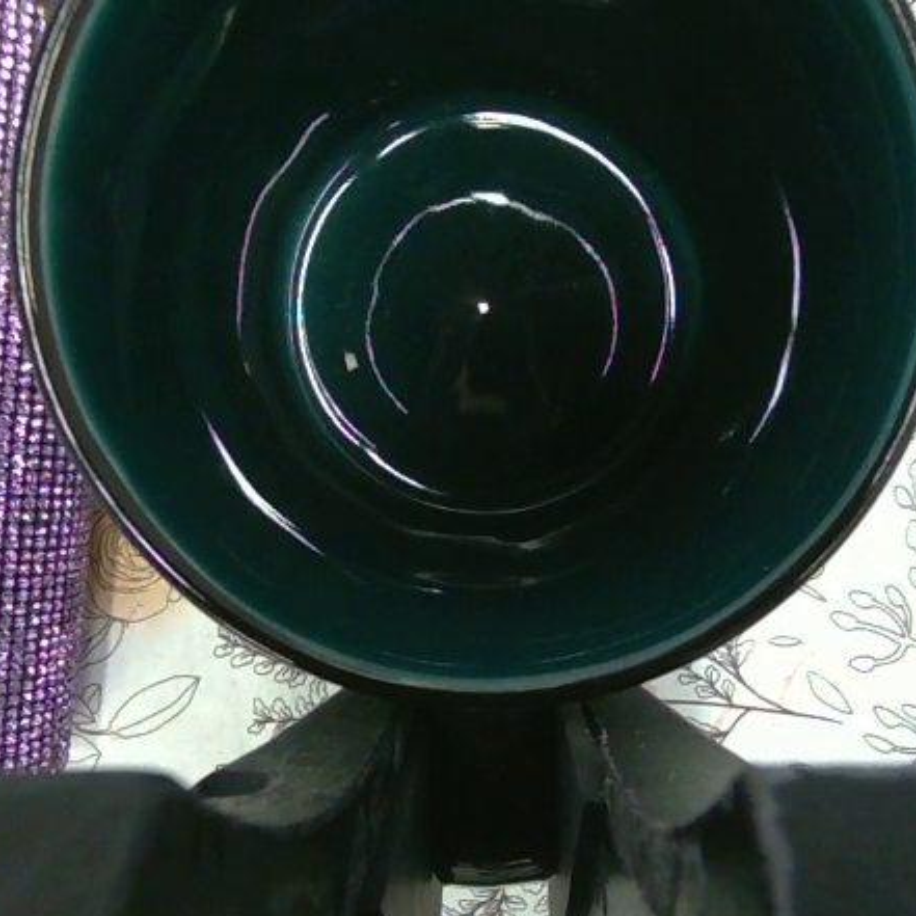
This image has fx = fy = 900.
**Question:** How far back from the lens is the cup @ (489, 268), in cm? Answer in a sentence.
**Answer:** It's roughly 13.1 centimeters from the lens.

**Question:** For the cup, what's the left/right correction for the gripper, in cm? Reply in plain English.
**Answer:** 0.1 centimeters to the left to line up with the cup.

